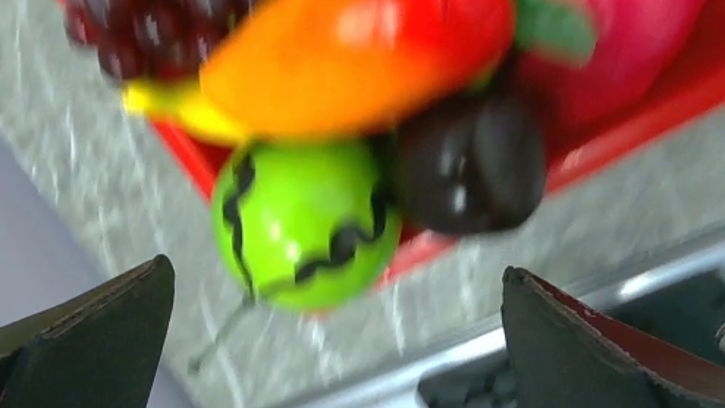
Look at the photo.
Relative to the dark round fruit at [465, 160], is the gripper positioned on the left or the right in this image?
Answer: Left
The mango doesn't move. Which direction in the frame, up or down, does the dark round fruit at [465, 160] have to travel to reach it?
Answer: Up
